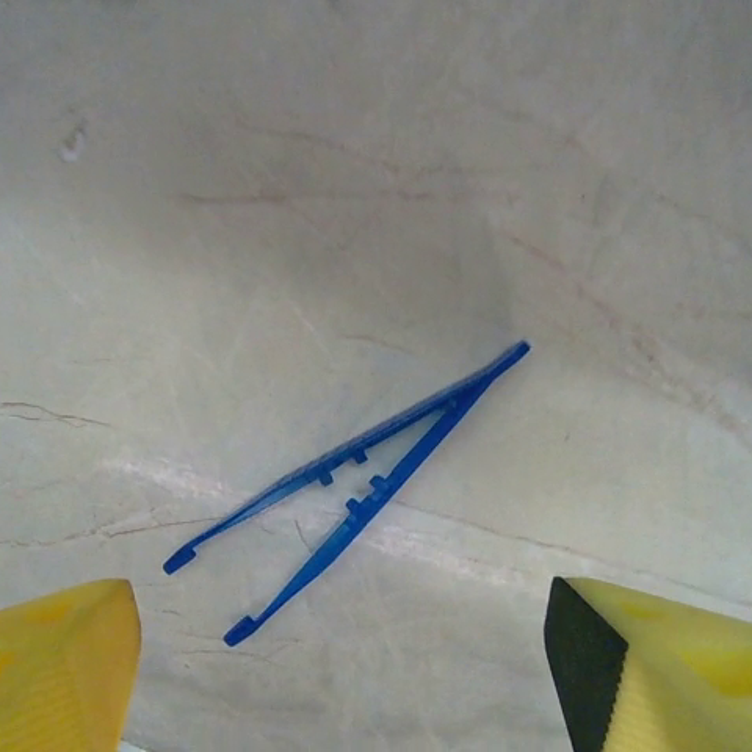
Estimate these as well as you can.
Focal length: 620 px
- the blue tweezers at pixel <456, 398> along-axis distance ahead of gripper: 60 millimetres.
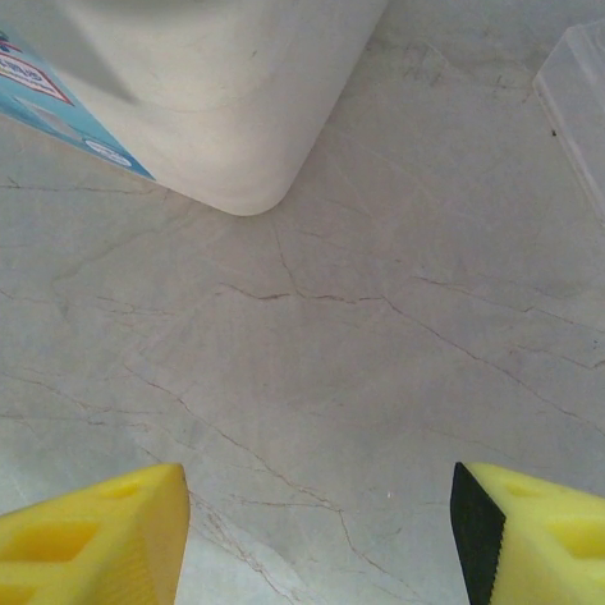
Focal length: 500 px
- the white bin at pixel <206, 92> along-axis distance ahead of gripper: 46 millimetres.
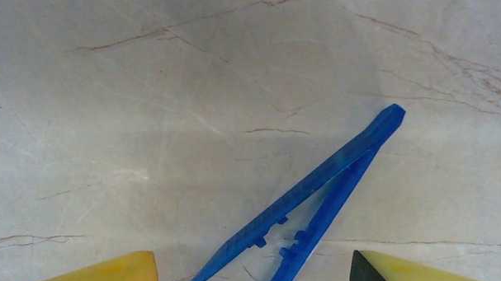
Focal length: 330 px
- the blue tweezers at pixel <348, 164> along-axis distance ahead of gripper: 14 millimetres.
